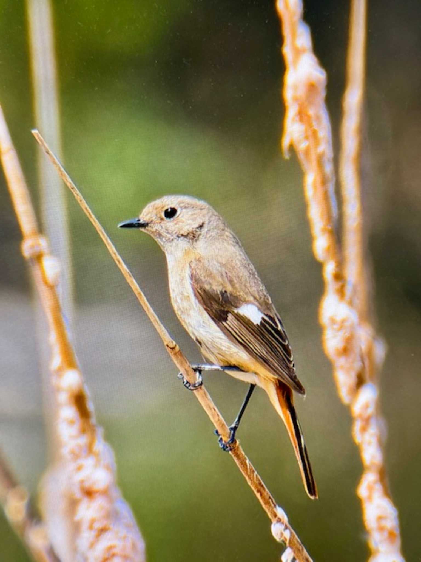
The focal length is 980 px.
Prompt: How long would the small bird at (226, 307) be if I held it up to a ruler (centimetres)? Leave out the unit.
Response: 13.4

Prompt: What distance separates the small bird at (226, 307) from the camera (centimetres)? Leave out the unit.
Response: 39.1

